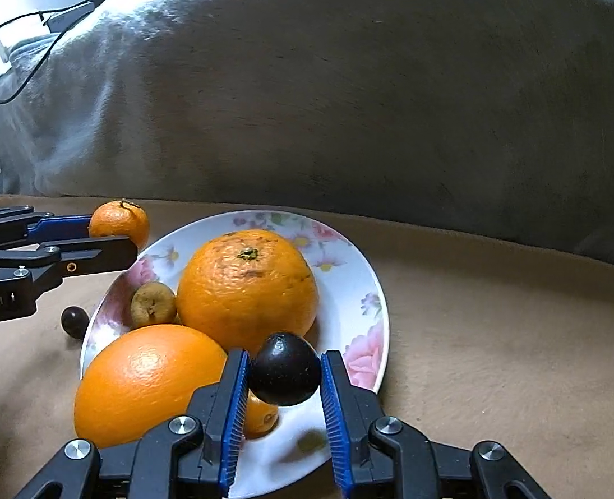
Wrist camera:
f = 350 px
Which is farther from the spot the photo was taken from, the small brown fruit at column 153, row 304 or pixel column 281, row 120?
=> Between the small brown fruit at column 153, row 304 and pixel column 281, row 120, the greater distance from the camera belongs to pixel column 281, row 120.
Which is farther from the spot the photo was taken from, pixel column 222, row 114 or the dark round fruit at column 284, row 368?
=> Between pixel column 222, row 114 and the dark round fruit at column 284, row 368, the greater distance from the camera belongs to pixel column 222, row 114.
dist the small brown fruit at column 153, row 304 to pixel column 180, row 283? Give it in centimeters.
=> distance from the small brown fruit at column 153, row 304 to pixel column 180, row 283 is roughly 1.8 centimeters
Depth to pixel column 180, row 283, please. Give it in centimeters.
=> The depth of pixel column 180, row 283 is 17.1 centimeters.
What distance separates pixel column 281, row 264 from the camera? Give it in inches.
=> The distance between the lens and pixel column 281, row 264 is 6.4 inches.
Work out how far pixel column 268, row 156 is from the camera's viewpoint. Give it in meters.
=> The range from the camera to pixel column 268, row 156 is 0.217 meters.
